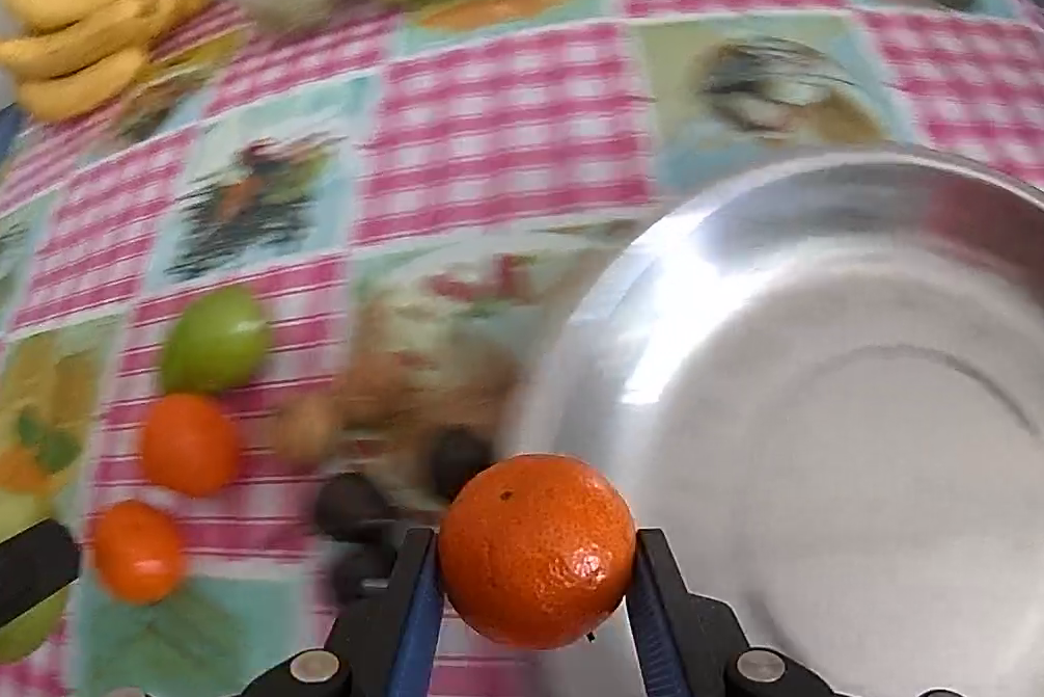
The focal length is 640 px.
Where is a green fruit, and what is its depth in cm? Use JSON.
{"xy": [217, 343], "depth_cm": 20.7}
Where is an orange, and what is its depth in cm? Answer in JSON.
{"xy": [540, 535], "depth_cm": 10.4}
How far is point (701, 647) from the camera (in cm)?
8.3
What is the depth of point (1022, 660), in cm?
13.4
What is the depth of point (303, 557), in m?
0.20
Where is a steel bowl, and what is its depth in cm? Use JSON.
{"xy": [903, 418], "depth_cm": 17.6}
